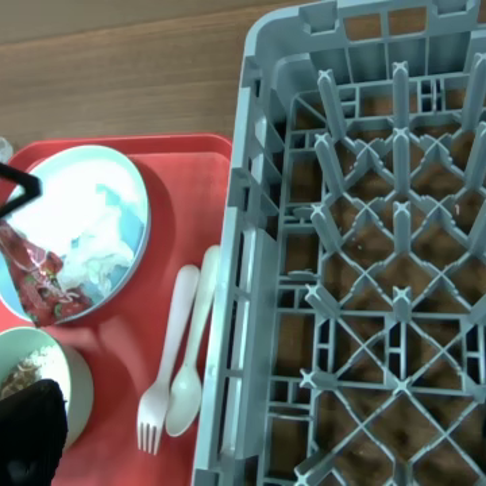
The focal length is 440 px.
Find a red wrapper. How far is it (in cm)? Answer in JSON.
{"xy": [51, 304], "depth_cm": 38.6}
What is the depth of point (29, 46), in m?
0.569
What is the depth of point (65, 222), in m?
0.448
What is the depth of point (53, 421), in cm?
9.0
